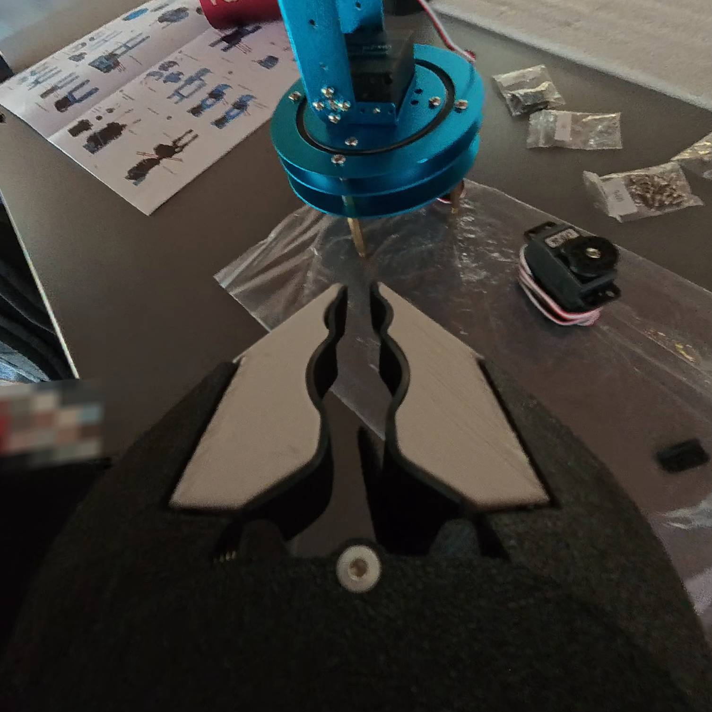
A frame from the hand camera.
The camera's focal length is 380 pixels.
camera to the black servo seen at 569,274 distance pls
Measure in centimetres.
17 centimetres from the camera.
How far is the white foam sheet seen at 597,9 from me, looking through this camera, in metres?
It's 0.31 metres away.
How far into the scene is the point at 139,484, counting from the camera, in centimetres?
Maybe 7 centimetres.
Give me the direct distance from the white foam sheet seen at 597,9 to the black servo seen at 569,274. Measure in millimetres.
About 333 millimetres.
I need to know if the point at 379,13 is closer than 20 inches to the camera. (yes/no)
yes
